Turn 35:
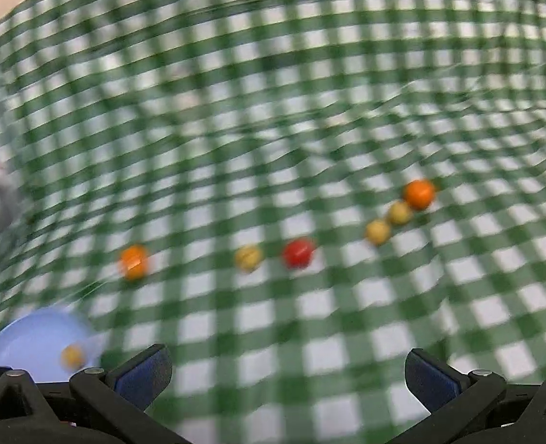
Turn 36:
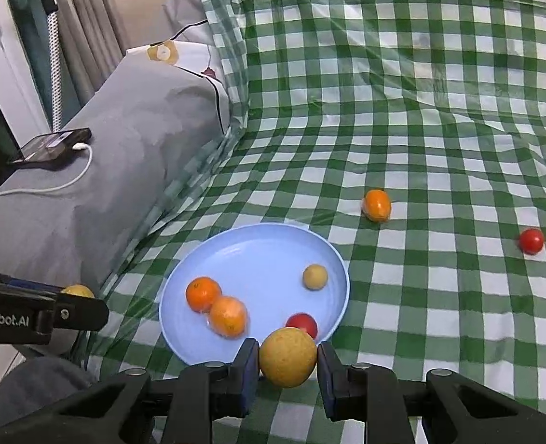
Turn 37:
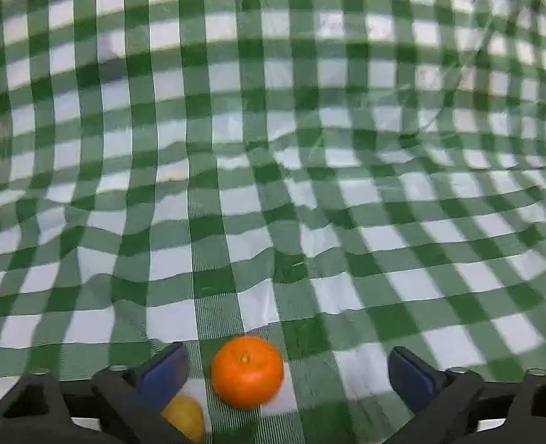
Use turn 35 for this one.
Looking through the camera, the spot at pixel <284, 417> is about 25.1 centimeters away.
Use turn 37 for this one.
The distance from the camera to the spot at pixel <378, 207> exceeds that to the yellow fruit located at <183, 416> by 16.1 centimeters.
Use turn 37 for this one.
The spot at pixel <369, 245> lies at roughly 26.8 centimeters from the camera.
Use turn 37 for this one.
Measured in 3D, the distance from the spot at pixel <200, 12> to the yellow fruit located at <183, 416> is 37.2 centimeters.
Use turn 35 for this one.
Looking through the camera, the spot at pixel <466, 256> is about 34.5 centimeters away.
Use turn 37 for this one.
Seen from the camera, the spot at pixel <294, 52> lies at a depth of 36.3 centimeters.
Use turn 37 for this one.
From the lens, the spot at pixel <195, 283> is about 23.4 centimeters away.
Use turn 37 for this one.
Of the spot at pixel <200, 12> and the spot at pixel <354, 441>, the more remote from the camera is the spot at pixel <200, 12>.
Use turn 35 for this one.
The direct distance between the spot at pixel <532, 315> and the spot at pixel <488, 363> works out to 7.5 centimeters.
